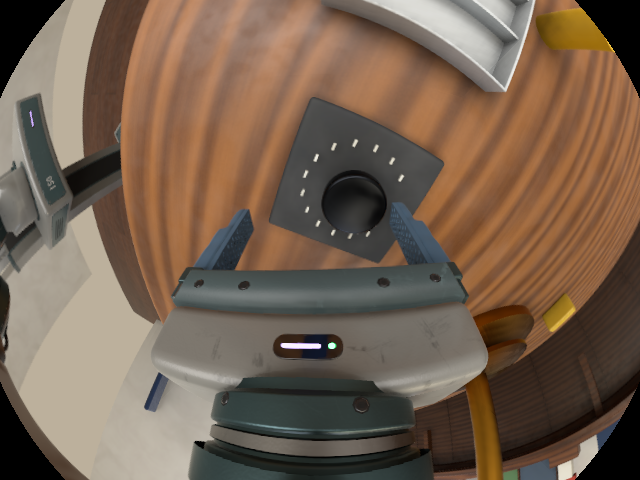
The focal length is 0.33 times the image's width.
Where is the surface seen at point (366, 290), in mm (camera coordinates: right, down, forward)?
(16, 17, 68)

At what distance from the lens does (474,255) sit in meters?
0.217

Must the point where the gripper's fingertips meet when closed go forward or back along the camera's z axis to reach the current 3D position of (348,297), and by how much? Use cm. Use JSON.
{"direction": "back", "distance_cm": 9.6}

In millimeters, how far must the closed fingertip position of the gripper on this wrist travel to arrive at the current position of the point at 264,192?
71

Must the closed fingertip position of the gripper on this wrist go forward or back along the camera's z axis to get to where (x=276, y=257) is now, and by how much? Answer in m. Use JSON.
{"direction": "forward", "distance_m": 0.083}

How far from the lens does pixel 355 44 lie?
11.4cm

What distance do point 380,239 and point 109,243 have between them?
2567 mm

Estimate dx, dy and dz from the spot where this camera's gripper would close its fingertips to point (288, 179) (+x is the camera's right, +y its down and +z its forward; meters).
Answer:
(-0.028, -0.035, 0.020)

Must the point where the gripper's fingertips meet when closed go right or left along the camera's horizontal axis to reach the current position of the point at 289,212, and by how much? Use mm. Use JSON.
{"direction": "left", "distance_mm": 30}

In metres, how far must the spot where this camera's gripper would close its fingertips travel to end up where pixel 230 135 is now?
0.114

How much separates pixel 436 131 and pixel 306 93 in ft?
0.379

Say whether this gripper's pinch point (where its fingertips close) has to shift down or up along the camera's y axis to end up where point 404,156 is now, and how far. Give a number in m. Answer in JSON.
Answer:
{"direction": "up", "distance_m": 0.052}

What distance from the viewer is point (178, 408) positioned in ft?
4.824

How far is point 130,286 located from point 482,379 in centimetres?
309.4

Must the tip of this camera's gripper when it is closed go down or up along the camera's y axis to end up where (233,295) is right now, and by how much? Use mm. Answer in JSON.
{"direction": "down", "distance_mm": 39}

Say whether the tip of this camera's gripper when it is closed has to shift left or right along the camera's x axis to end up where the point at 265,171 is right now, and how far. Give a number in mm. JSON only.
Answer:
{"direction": "left", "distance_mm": 51}

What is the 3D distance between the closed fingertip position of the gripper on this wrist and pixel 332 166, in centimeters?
4.6

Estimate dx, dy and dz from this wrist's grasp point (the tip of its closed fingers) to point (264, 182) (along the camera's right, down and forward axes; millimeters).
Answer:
(-54, -36, 30)

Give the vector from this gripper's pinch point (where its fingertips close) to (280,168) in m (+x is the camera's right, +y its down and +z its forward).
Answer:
(-0.036, -0.047, 0.021)

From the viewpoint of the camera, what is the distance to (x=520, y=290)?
0.247 m
